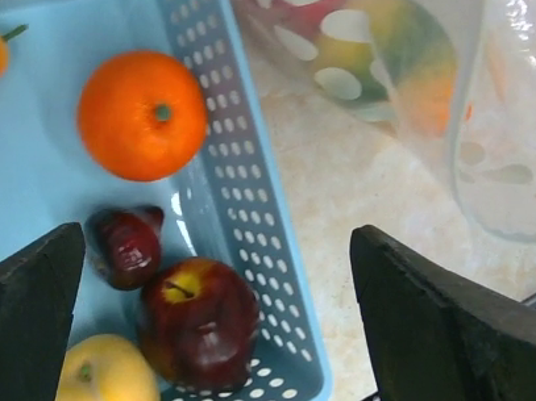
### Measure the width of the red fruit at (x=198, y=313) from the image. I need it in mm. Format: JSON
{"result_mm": 69}

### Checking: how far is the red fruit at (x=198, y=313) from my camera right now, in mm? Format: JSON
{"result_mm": 290}

